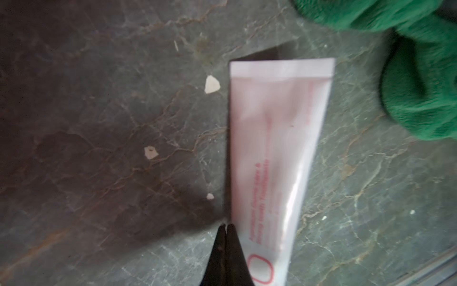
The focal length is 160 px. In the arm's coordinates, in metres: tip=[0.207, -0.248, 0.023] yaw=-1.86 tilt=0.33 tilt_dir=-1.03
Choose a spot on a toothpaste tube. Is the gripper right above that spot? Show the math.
Toothpaste tube: pixel (280, 91)
Going straight down, the gripper lands at: (222, 217)
Error right in the image ≈ 0.027 m
Error up in the image ≈ 0.076 m
Image right, in the arm's axes = (cos(yaw), sin(yaw)) = (cos(-1.86), sin(-1.86)) = (-0.285, -0.958)
Image up, in the arm's axes = (-sin(yaw), cos(yaw)) = (0.958, -0.285)
Move = error right × image right + error up × image up = 0.027 × (-0.285, -0.958) + 0.076 × (0.958, -0.285) = (0.065, -0.048) m
Goal = tip + move = (0.207, -0.248) + (0.065, -0.048) = (0.272, -0.296) m
Distance to move = √(0.065² + (-0.048)²) = 0.081 m
Lined up (within 0.02 m)? 0.081 ≥ 0.02, so no
